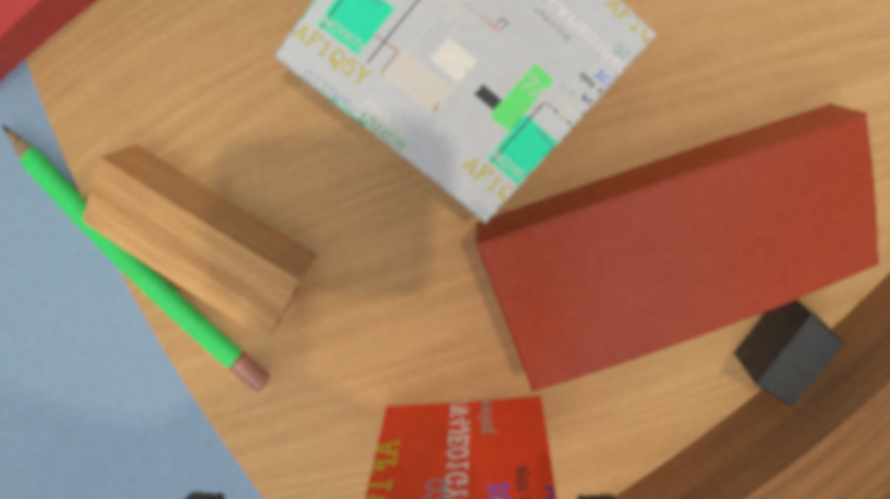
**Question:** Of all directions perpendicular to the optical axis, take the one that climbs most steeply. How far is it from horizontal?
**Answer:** Approximately 21°.

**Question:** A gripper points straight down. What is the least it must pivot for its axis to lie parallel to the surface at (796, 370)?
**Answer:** Approximately 90°.

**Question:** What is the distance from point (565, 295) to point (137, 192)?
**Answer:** Approximately 0.124 meters.

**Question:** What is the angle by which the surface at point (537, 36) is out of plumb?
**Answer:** Approximately 90°.

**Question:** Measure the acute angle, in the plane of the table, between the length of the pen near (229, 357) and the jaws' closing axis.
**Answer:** Approximately 46°.

